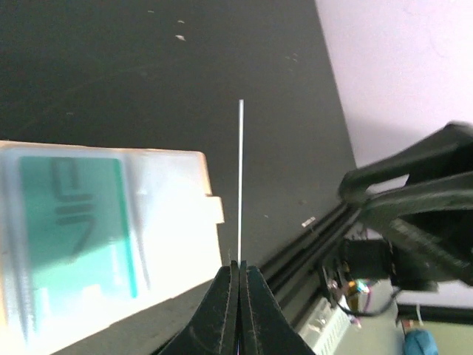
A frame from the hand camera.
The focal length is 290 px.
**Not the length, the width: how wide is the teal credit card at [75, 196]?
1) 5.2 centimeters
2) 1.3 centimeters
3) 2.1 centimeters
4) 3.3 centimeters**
1

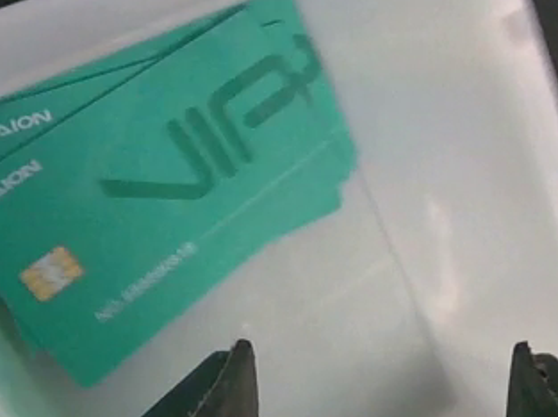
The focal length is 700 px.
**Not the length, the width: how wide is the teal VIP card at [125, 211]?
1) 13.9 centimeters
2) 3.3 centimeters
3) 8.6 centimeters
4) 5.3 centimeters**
4

